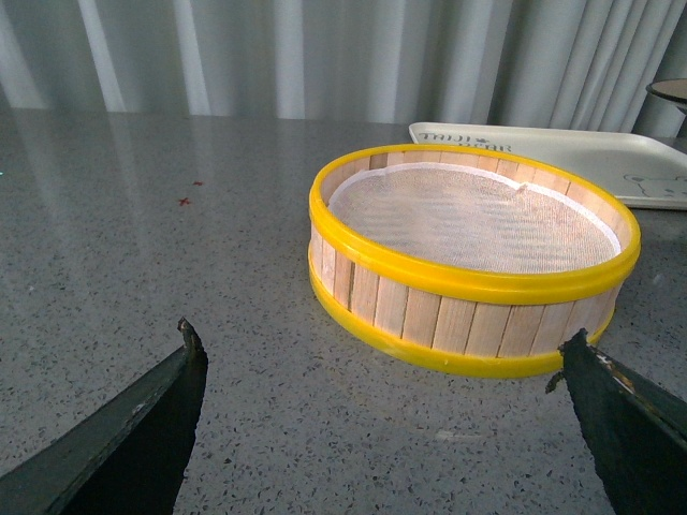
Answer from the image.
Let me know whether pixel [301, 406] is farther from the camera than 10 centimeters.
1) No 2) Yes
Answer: 2)
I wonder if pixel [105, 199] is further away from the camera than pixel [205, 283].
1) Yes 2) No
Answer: 1)
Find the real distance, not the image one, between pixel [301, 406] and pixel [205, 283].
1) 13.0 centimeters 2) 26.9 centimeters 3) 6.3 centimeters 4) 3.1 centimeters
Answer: 1)
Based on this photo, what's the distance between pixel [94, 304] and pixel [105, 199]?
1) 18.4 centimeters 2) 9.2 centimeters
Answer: 1)
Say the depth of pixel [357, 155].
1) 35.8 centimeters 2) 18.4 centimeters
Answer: 1)
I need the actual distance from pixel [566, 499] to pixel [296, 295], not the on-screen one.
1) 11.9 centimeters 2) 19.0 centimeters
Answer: 2)
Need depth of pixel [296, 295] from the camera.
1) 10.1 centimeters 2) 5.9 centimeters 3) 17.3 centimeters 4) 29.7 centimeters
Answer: 4)
